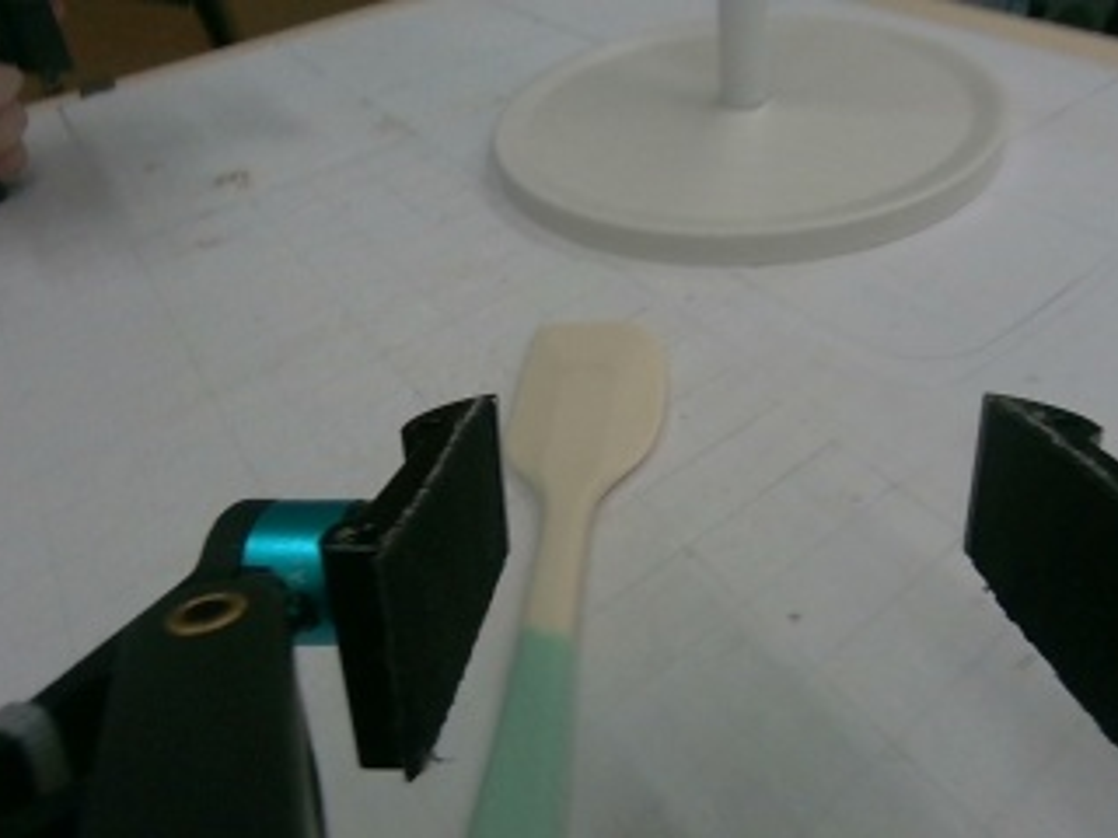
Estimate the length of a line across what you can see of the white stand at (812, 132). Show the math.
Physical size: about 19.9 cm
Opposite edges: (497, 132), (1004, 132)
Size in pixels = 1004 - 497 = 507 px
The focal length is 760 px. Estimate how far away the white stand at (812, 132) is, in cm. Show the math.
Distance from the camera = focal length * physical size / size in pixels = 760 * 19.9 / 507 = 29.8 cm
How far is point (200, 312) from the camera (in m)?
0.260
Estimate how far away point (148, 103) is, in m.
0.416
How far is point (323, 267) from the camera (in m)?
0.274
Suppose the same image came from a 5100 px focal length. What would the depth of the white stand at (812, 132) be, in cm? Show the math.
Distance from the camera = focal length * physical size / size in pixels = 5100 * 19.9 / 507 = 200.2 cm
